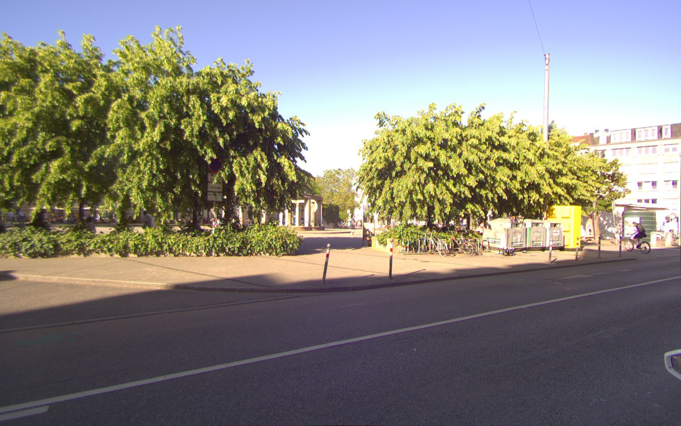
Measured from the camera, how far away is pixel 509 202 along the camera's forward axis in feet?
67.2

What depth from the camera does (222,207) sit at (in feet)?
49.1

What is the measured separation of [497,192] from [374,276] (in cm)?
1075

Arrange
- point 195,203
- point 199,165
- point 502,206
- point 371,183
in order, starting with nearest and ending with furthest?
1. point 199,165
2. point 195,203
3. point 371,183
4. point 502,206

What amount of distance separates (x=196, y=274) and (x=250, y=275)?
1.38 meters

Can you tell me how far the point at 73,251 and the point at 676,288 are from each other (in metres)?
17.8

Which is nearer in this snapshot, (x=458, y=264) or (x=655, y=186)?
(x=458, y=264)

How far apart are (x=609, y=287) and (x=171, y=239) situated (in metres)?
13.5

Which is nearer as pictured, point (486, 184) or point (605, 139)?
point (486, 184)

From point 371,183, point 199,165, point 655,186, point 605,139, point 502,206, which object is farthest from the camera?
point 605,139

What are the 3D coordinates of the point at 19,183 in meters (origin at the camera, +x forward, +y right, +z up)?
(11.43, -10.59, 1.03)

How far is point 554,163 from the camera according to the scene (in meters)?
19.5

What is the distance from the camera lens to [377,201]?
16.0 meters

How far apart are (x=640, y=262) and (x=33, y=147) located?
22.0 m

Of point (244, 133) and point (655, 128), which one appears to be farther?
point (655, 128)

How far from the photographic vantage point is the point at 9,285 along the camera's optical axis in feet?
25.3

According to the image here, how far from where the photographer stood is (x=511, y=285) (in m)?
8.33

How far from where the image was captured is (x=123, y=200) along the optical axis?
493 inches

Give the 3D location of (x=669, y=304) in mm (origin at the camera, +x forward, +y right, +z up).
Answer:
(6301, 5882, -1534)

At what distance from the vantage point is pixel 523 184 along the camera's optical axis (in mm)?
18949

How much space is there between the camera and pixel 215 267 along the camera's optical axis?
33.7ft

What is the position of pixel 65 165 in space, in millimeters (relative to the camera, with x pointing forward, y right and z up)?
(11445, -9085, 1587)

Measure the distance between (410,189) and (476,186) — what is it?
13.0 feet
